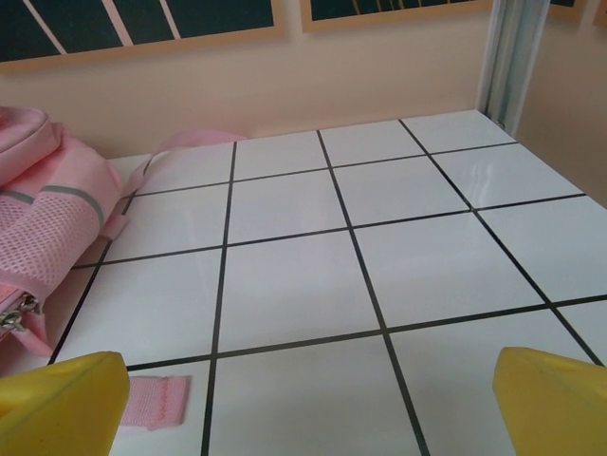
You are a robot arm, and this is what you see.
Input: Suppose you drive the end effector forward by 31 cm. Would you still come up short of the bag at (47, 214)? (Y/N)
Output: N
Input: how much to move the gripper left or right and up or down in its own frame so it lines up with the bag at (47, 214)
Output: To line the gripper up with the bag at (47, 214) in its own frame, it should move 17.2 cm to the left and 2.7 cm down.
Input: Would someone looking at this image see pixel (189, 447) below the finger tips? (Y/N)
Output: Y.
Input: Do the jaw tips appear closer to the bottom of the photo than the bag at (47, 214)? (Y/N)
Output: Y.
